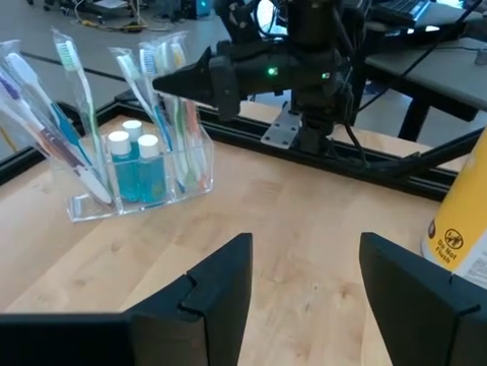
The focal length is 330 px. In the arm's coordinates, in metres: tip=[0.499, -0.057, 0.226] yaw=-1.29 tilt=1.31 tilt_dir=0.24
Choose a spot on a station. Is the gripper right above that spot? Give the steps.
Station: at (140, 167)
Spot straight below the gripper: below the image
Offset right in the image ~ -0.151 m
Offset up in the image ~ 0.255 m
Image right, in the arm's axes = (cos(yaw), sin(yaw)) = (cos(-1.29), sin(-1.29)) = (0.277, -0.961)
Image up, in the arm's axes = (-sin(yaw), cos(yaw)) = (0.961, 0.277)
Move = offset right * image right + offset up * image up = -0.151 * (0.277, -0.961) + 0.255 * (0.961, 0.277) = (0.203, 0.216) m
Target = tip + move = (0.499, -0.057) + (0.203, 0.216) = (0.702, 0.159) m
Distance to move = sqrt(0.203**2 + 0.216**2) = 0.296 m
Lined up (within 0.02 m)? 0.296 >= 0.02, so no
